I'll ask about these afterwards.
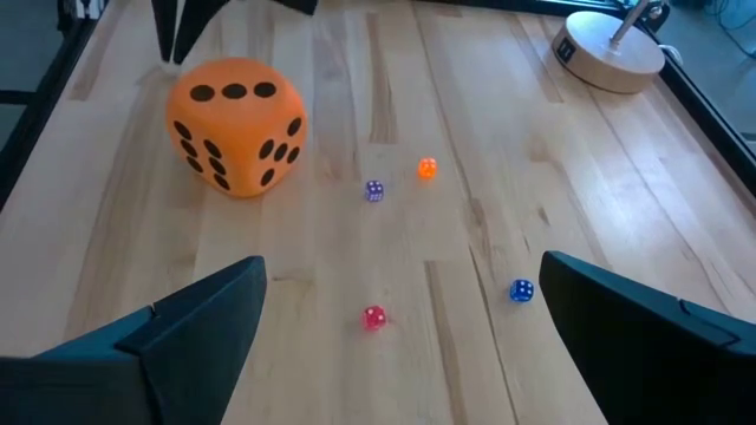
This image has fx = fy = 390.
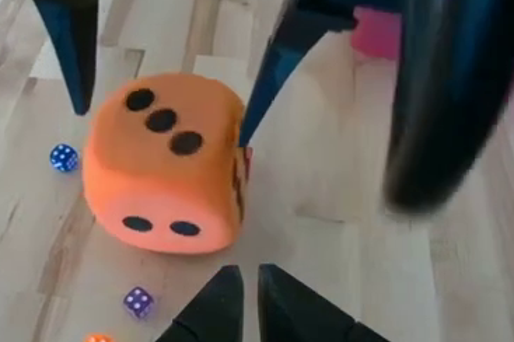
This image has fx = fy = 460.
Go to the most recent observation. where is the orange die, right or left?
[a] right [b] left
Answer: b
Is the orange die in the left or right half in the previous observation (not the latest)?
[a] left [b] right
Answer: a
